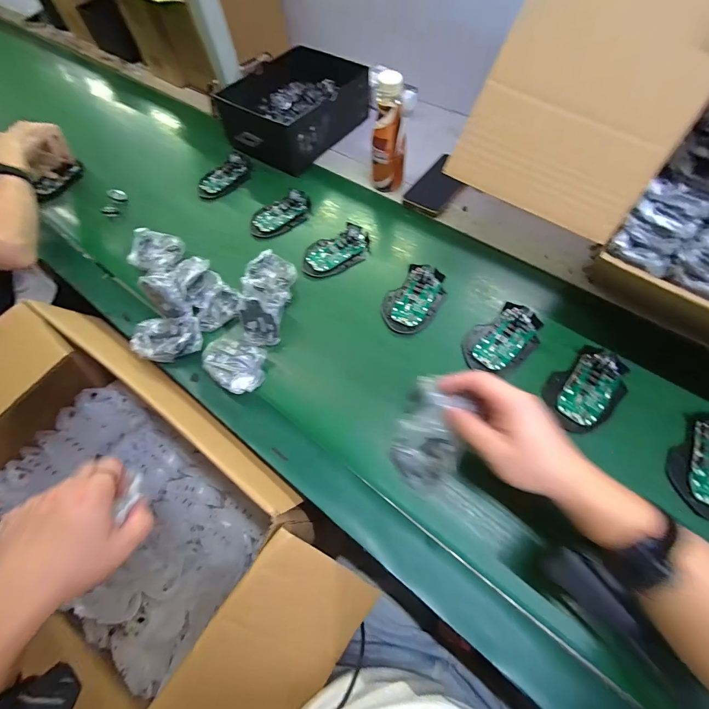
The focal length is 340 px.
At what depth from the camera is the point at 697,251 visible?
37.1 cm

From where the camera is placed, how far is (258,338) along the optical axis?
0.47 metres

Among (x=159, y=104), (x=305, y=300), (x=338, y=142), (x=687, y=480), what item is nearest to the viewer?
(x=687, y=480)

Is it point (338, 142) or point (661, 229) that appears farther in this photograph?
point (338, 142)

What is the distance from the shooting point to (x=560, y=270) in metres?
0.51

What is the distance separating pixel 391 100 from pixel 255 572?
616 mm

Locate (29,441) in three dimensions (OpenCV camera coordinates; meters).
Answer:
(-0.569, 0.152, 0.596)

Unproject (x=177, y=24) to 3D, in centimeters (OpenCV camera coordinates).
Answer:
(-36.1, -67.3, 69.6)

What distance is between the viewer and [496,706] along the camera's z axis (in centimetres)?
41.5

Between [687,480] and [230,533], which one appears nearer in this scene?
[687,480]

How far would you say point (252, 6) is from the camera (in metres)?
0.77

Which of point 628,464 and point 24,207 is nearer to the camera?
point 628,464

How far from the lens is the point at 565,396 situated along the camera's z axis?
1.345 ft

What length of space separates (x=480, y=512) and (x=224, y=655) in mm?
289

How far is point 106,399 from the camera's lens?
61.0 cm

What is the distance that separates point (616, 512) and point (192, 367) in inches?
18.97

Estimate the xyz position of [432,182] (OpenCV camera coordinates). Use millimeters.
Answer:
(133, -296, 584)

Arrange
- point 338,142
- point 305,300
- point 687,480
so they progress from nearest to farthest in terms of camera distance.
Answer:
point 687,480 → point 305,300 → point 338,142

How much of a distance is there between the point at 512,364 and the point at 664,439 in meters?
0.18

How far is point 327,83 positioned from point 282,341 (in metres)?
0.56

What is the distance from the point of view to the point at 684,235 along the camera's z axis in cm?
37.4

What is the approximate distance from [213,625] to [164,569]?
33.7 cm

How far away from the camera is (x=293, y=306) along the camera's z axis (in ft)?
1.69
